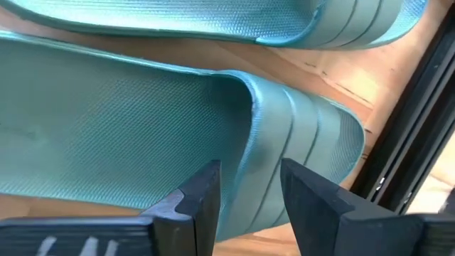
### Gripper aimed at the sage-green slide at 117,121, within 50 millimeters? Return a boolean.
false

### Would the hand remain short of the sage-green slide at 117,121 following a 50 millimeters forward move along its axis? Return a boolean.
false

